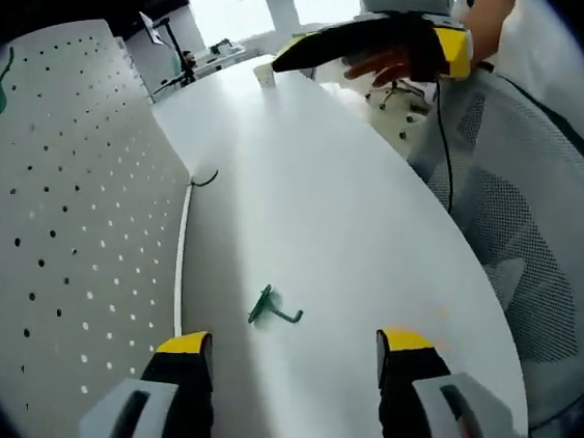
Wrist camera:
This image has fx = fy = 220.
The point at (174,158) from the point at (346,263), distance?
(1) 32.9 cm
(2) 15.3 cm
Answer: 1
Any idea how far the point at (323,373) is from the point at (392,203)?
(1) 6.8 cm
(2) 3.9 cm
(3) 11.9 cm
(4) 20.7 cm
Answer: 4
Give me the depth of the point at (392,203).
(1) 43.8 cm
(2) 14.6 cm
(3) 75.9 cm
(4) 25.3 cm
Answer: 4
